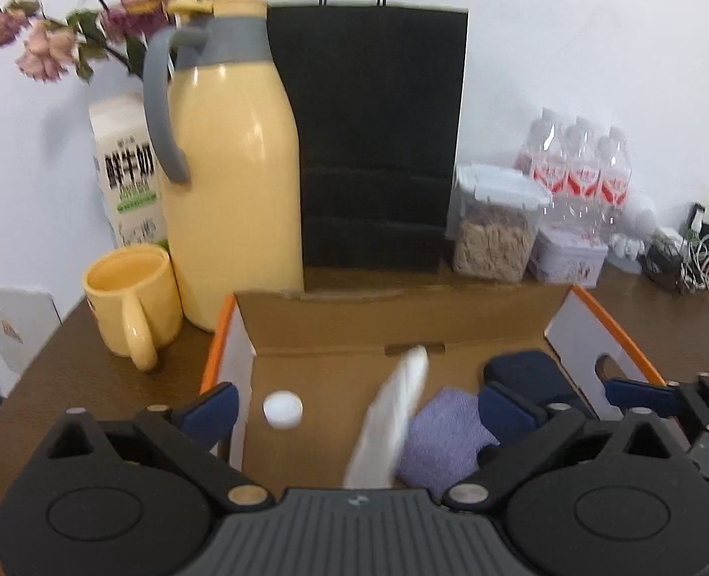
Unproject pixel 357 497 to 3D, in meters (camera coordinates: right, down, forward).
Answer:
(0.000, 0.037, 0.059)

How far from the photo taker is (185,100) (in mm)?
256

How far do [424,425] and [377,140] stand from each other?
30.5 centimetres

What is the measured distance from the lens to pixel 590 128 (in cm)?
45.3

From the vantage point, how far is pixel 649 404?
0.538 ft

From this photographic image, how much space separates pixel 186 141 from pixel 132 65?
0.207m

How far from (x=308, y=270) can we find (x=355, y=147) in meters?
0.167

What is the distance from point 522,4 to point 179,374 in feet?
2.049

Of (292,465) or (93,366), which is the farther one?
(93,366)

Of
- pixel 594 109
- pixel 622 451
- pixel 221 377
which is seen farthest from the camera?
pixel 594 109

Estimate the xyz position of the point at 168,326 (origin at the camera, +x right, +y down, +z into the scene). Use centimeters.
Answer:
(-18.3, 3.8, 33.9)

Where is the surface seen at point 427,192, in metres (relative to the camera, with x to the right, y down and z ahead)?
(0.086, -0.113, 0.430)

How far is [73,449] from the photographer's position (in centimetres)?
6.9

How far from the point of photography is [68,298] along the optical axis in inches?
26.46

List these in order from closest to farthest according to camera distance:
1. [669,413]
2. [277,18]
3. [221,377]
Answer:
[669,413], [221,377], [277,18]

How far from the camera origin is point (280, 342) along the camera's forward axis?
33.2cm

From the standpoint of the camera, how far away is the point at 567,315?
33.5 centimetres

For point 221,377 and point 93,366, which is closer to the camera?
point 221,377

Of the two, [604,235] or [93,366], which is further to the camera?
[604,235]

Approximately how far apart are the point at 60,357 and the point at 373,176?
41.0 cm

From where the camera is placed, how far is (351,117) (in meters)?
0.395

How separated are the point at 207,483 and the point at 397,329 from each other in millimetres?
285

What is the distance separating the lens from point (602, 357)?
0.285m
